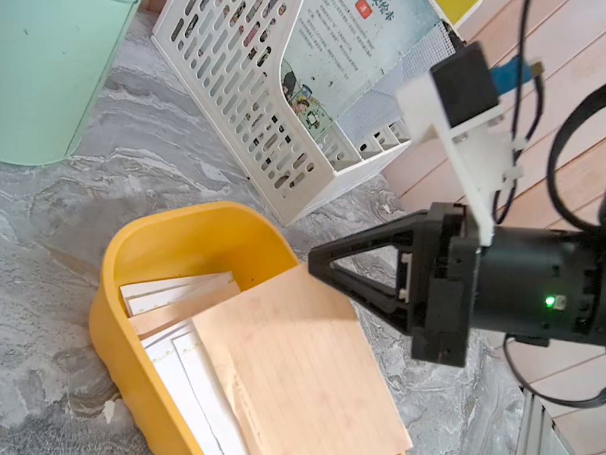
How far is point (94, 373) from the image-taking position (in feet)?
0.790

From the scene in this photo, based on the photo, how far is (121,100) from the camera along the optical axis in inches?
15.32

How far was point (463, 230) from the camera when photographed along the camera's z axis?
0.212 metres

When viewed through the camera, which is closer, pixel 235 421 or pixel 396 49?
pixel 235 421

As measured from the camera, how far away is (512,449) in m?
0.542

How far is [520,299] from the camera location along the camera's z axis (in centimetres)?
20.2

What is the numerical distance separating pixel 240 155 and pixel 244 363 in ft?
0.809

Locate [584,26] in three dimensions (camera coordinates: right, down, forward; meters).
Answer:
(0.390, -0.257, 0.599)

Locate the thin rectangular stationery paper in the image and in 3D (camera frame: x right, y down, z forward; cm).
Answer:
(303, 378), at (0.0, 9.6, 26.3)

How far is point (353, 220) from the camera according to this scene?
0.576 m

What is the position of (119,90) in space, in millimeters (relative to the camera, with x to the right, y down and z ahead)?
(-175, -119, 393)

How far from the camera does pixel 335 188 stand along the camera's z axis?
17.96 inches

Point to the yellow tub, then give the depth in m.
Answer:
[177,228], 0.274 m

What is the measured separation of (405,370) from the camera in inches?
18.46

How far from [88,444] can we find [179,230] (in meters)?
0.134

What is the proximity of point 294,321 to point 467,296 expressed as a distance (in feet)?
0.376

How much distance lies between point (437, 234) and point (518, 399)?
0.576 meters

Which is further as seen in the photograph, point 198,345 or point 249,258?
point 249,258

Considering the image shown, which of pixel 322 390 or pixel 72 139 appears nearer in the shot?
pixel 322 390
